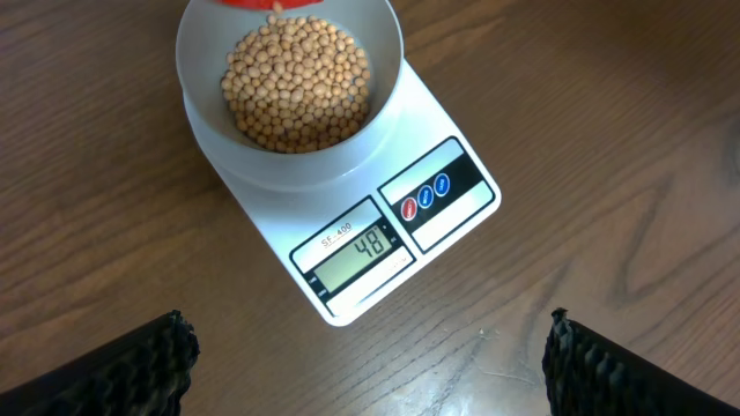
Give me the fingertip distance to the scale at (361, 207). About 16.0 centimetres.
